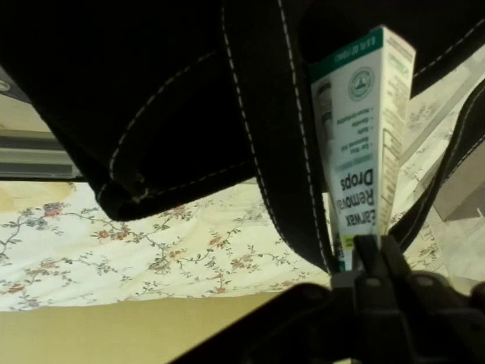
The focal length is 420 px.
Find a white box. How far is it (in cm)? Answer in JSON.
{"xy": [354, 144], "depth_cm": 16.5}
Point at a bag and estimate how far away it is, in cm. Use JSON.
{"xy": [182, 116], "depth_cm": 19.2}
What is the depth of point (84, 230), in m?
0.632
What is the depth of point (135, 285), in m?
0.812
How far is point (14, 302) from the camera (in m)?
0.735
